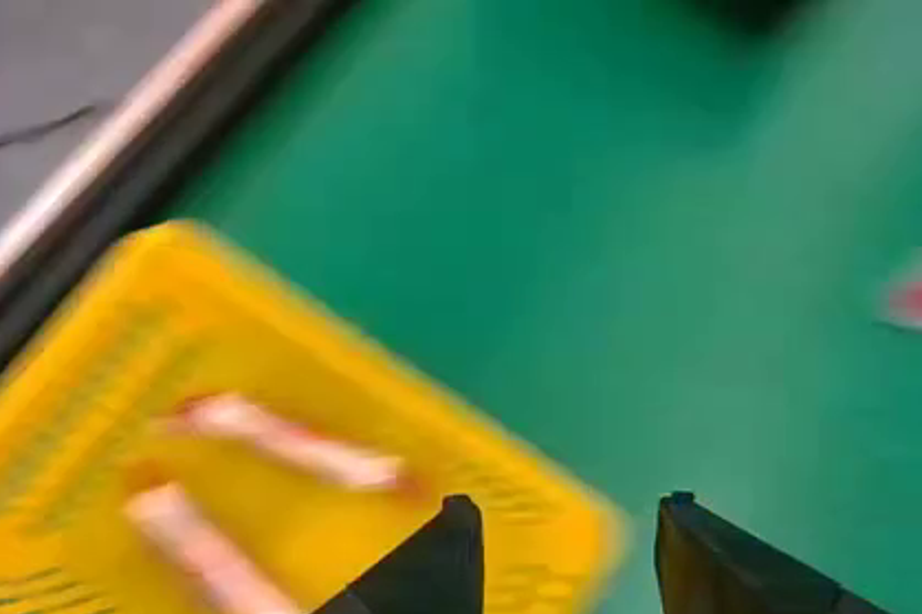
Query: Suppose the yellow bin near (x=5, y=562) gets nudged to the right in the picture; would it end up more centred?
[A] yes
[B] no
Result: [A] yes
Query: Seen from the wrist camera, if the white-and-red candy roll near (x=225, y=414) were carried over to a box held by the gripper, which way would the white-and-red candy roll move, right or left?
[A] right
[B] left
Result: [A] right
